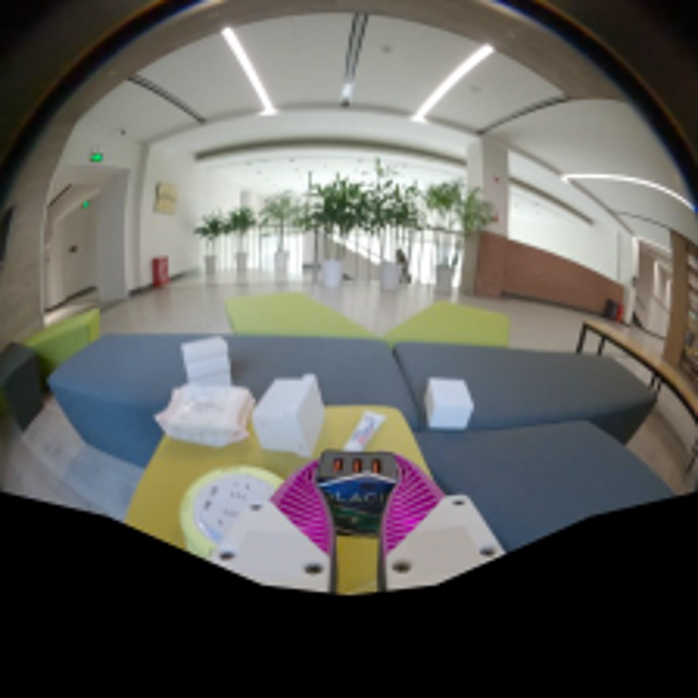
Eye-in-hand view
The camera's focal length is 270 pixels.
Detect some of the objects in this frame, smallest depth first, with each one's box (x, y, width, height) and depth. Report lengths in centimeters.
wooden table: [125, 405, 305, 190], 30.5 cm
white box: [252, 374, 72, 81], 34.3 cm
white tissue pack: [156, 383, 100, 63], 37.1 cm
white tube: [343, 411, 43, 41], 41.0 cm
white box: [424, 377, 50, 53], 48.9 cm
white tissue pack: [181, 337, 50, 49], 53.9 cm
yellow-green chair: [224, 293, 153, 47], 119.0 cm
yellow-green chair: [383, 302, 128, 44], 120.7 cm
green potted plant: [308, 174, 60, 113], 352.0 cm
green potted plant: [365, 159, 37, 131], 356.0 cm
green potted plant: [424, 181, 37, 115], 359.6 cm
green potted plant: [458, 187, 37, 106], 362.8 cm
green potted plant: [380, 184, 44, 106], 366.8 cm
red fire extinguisher box: [153, 256, 15, 31], 405.4 cm
green potted plant: [193, 212, 34, 62], 529.1 cm
green potted plant: [227, 206, 29, 65], 533.7 cm
green potted plant: [259, 190, 43, 81], 542.8 cm

